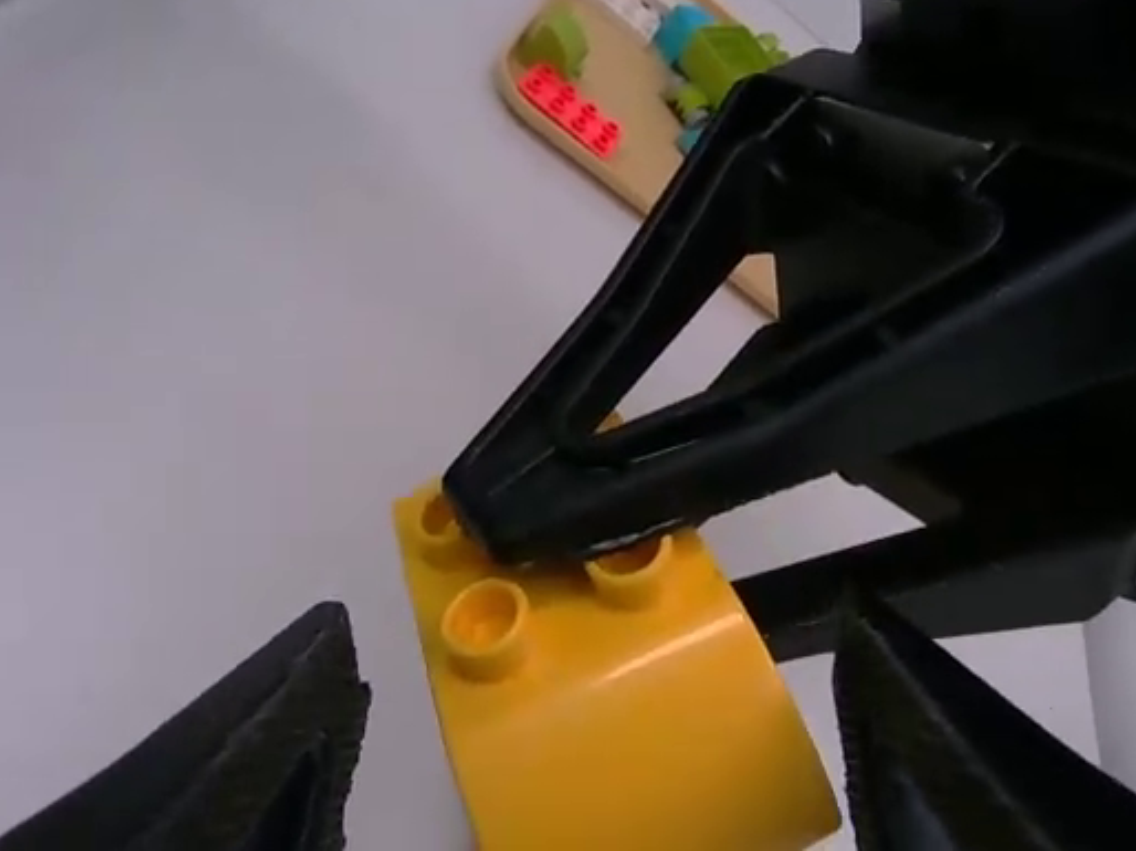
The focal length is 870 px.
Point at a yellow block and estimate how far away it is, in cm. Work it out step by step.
Location: (635, 741)
Opposite edges: (436, 707), (757, 633)
Size in pixels = sqrt((757 - 436)**2 + (707 - 633)**2) = 329 px
Actual size ~ 3.1 cm
Depth = focal length * actual size / size in pixels = 870 * 3.1 / 329 = 8.2 cm
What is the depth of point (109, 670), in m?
0.247
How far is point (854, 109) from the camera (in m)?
0.114
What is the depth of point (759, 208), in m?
0.123
